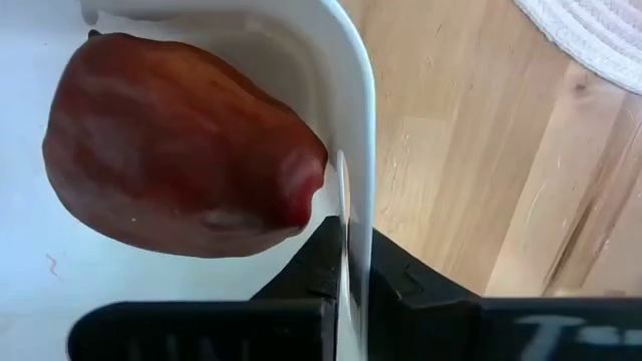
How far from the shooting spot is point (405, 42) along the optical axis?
13.4 cm

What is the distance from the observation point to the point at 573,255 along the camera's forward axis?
0.179 meters

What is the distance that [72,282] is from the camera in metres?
0.162

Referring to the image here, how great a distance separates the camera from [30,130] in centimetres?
13.3

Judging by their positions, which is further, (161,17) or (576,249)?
(576,249)

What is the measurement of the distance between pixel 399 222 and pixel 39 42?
16.9 cm

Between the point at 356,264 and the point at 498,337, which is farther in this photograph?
the point at 356,264

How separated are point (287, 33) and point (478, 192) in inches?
4.60

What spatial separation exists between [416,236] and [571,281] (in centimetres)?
10.1

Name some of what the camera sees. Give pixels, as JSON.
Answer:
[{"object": "white tub", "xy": [341, 80]}, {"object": "dark red fruit", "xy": [181, 151]}]

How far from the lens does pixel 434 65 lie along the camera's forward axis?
0.138 meters

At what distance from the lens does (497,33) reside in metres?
0.134

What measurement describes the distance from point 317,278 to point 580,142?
158 millimetres

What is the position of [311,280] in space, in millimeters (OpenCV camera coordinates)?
(-2, 20, 65)

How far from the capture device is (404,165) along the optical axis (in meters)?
0.155

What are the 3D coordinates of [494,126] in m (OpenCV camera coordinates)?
(0.080, -0.025, 0.149)

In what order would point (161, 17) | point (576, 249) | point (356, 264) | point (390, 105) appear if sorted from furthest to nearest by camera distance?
1. point (576, 249)
2. point (390, 105)
3. point (161, 17)
4. point (356, 264)

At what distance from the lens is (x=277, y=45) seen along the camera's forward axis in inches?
5.14
